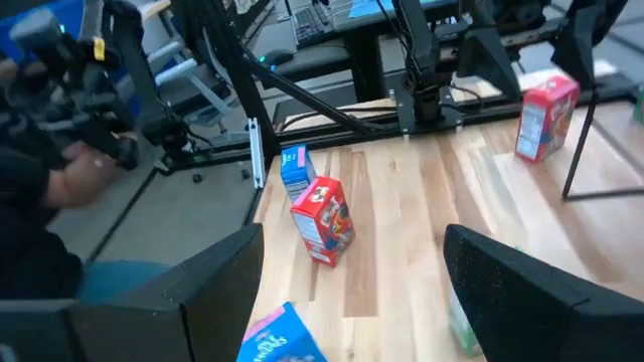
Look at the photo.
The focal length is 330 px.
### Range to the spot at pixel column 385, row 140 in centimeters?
About 72.2 cm from the camera.

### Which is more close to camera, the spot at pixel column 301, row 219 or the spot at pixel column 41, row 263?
the spot at pixel column 301, row 219

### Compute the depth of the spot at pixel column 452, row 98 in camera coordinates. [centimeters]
Close to 73.3 cm.

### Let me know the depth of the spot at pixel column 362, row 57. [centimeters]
It's roughly 104.5 cm from the lens.

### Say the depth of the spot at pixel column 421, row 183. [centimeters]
Close to 59.6 cm.

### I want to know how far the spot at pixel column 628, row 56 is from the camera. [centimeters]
Somewhere near 227.7 cm.

